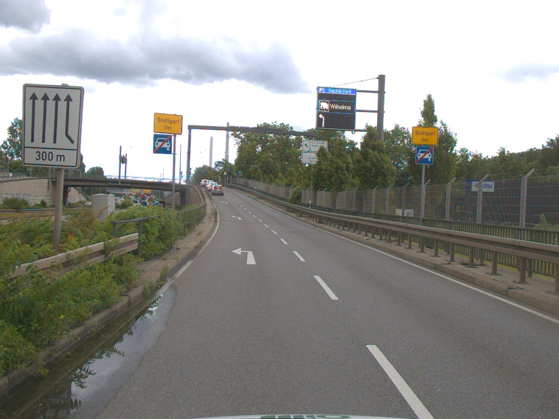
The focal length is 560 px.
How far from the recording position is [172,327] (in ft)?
23.6

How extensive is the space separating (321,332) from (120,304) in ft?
9.17

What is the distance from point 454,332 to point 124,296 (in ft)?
15.6

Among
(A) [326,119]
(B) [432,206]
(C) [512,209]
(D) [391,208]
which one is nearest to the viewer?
(C) [512,209]

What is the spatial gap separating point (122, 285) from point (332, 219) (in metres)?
29.9

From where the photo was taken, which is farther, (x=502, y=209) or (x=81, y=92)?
(x=502, y=209)

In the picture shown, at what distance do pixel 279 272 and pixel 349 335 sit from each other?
6155 millimetres

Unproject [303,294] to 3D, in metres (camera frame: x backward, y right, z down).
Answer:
(-9.92, 0.41, 1.42)

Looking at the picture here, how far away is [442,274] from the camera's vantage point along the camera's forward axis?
13.3 metres

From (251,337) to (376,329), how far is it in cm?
168

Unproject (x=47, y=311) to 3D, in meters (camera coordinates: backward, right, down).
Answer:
(-5.80, -2.39, 1.00)

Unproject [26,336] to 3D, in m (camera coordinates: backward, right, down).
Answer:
(-5.33, -2.40, 1.14)

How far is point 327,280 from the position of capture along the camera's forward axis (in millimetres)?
11676

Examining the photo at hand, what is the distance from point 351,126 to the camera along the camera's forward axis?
33993 millimetres

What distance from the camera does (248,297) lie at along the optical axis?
9426mm

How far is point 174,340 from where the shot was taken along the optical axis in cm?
649

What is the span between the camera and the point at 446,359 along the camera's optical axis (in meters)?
5.85

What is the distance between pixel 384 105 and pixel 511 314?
1058 inches

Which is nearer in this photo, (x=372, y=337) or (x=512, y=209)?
(x=372, y=337)

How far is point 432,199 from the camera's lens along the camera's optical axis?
22256 millimetres

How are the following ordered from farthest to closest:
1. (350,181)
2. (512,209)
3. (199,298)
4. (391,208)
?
(350,181) → (391,208) → (512,209) → (199,298)

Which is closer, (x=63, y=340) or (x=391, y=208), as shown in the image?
(x=63, y=340)

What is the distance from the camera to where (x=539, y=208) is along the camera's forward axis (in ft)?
41.0
